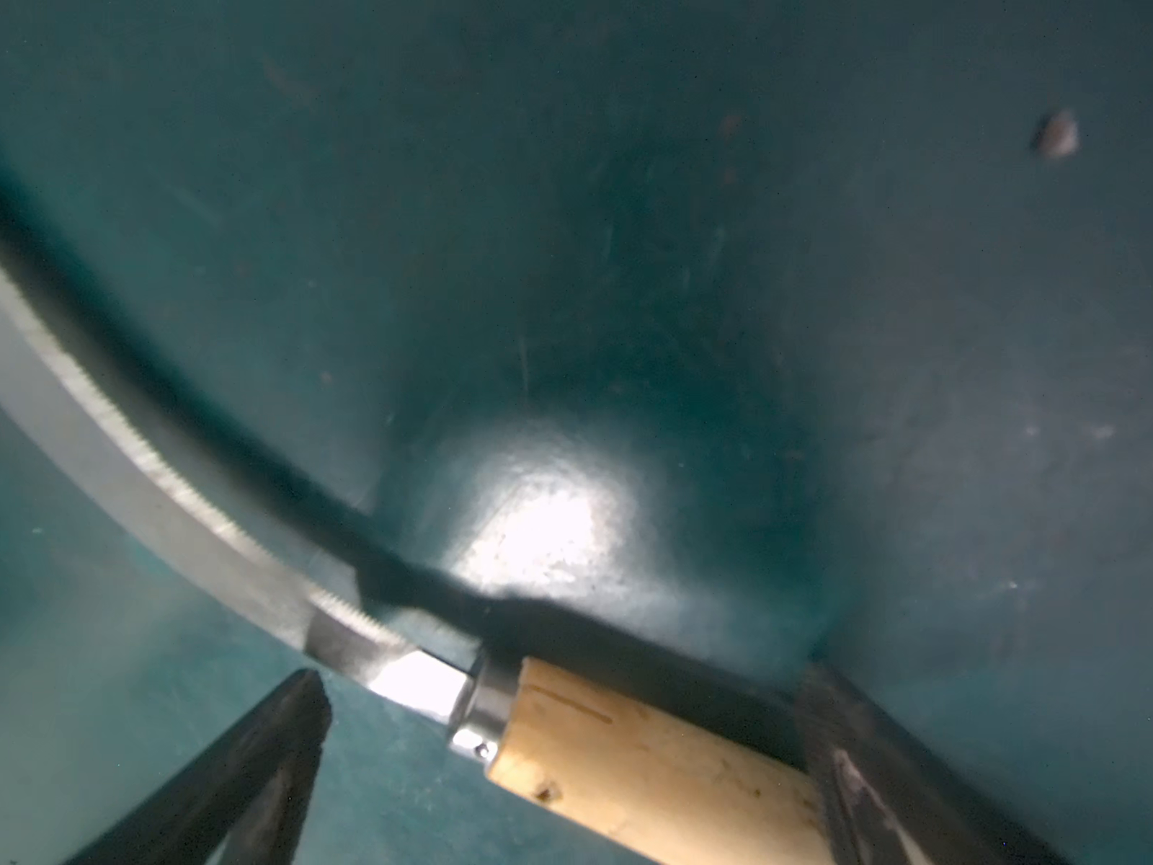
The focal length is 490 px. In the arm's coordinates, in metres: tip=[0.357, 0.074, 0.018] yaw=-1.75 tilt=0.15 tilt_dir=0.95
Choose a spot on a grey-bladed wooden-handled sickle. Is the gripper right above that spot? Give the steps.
Grey-bladed wooden-handled sickle: pixel (686, 797)
Where the gripper would land: (545, 704)
Gap right in the picture ~ 0.026 m
Gap up in the picture ~ -0.004 m
Picture right, in the arm's axes = (cos(yaw), sin(yaw)) = (cos(-1.75), sin(-1.75)) = (-0.178, -0.984)
Picture up, in the arm's axes = (-sin(yaw), cos(yaw)) = (0.984, -0.178)
Move = gap right * picture right + gap up * picture up = 0.026 * (-0.178, -0.984) + (-0.004) * (0.984, -0.178) = (-0.009, -0.025) m
Target = tip + move = (0.357, 0.074) + (-0.009, -0.025) = (0.348, 0.049) m
Distance to move = sqrt((-0.009)**2 + (-0.025)**2) = 0.027 m
Lined up (within 0.02 m)? 0.027 >= 0.02, so no
